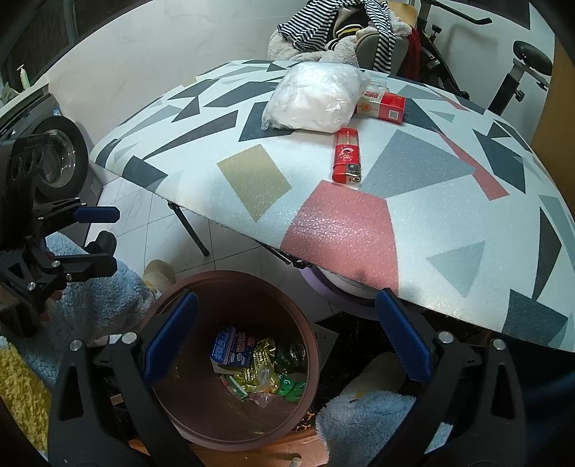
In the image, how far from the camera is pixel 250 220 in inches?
6.51

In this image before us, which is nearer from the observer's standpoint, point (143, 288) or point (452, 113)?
point (452, 113)

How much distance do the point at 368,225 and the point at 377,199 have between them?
0.091 feet

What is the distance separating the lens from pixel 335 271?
0.139 metres

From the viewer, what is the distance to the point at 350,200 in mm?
161

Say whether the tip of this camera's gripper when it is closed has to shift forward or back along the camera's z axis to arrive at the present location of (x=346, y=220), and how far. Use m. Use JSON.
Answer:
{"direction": "forward", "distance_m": 0.022}

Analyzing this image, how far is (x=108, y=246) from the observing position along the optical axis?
29.00 inches

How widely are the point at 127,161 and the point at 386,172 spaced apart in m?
0.335

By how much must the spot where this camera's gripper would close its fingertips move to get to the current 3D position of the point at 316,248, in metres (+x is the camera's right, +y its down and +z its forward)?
(0.018, -0.024, 0.018)

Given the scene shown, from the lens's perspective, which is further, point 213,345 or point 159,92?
point 159,92

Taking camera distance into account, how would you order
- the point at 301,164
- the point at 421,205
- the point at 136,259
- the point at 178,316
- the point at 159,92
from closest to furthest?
the point at 178,316 → the point at 421,205 → the point at 301,164 → the point at 136,259 → the point at 159,92

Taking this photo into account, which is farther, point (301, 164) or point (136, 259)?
point (136, 259)

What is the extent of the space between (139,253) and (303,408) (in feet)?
2.800

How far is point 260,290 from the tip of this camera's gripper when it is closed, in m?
0.178

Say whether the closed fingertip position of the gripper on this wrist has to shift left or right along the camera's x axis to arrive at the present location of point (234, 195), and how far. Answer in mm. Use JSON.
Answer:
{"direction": "left", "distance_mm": 45}

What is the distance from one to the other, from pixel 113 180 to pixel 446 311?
1.670m

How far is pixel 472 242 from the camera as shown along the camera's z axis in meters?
0.126

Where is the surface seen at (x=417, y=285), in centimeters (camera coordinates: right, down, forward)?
(8.3, 3.5, 12.0)

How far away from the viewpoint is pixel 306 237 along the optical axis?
0.496 ft

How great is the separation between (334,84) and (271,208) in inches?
5.37

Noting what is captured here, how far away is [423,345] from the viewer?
0.061m

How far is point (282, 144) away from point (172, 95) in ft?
1.446

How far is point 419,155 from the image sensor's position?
0.192 meters

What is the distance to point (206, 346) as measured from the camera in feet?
1.330

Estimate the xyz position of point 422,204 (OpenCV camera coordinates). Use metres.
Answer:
(0.108, -0.020, 0.153)

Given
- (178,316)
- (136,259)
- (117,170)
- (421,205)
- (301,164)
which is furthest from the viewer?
(136,259)

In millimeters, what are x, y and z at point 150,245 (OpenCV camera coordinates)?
(-558, 61, 776)
